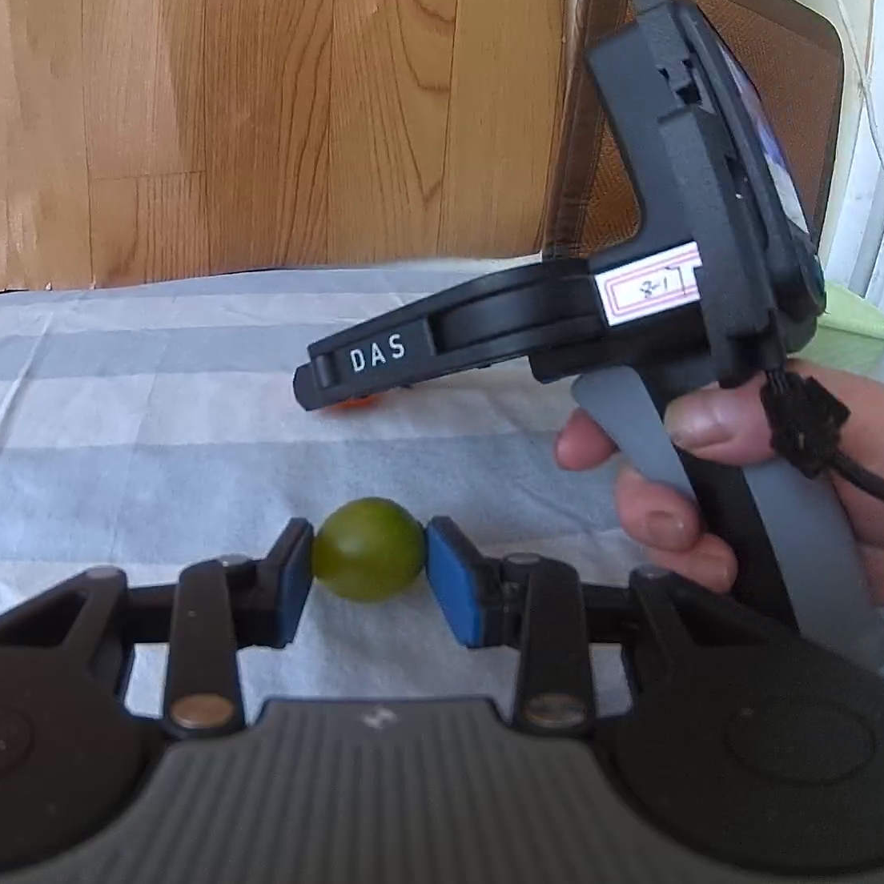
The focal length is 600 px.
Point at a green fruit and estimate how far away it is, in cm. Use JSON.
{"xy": [370, 549], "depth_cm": 14.4}
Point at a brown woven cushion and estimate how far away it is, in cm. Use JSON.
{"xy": [788, 47], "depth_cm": 40.5}
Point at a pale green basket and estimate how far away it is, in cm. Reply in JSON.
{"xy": [854, 336], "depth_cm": 27.4}
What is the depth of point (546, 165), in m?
0.451
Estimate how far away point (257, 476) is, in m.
0.214
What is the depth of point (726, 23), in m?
0.382
